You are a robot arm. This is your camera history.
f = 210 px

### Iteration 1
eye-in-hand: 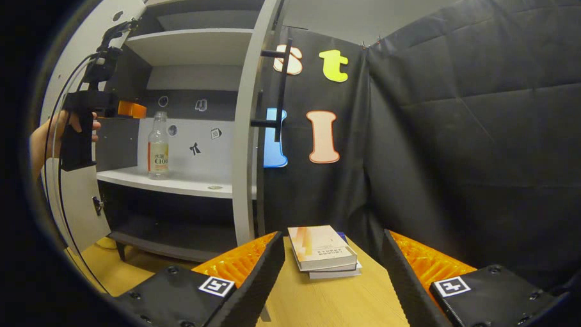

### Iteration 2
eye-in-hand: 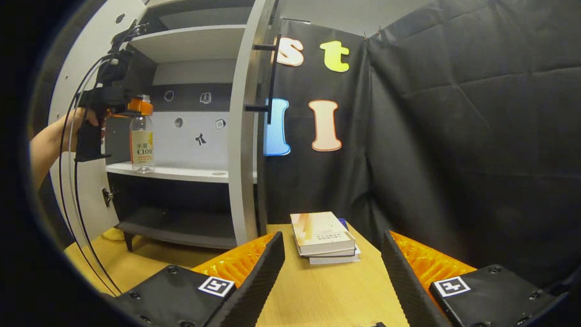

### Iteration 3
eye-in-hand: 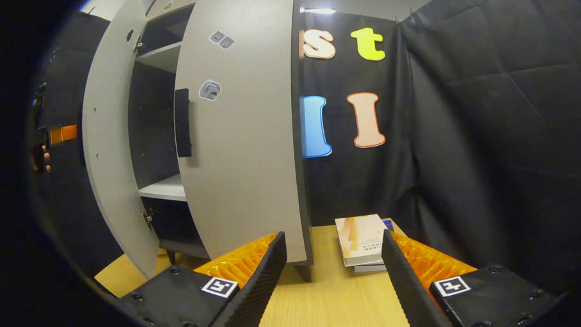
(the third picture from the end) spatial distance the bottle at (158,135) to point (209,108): 31.0 centimetres
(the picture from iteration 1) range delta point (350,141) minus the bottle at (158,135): 64.3 centimetres
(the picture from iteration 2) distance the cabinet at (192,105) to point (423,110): 99.4 centimetres
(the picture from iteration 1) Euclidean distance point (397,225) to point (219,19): 127.5 centimetres
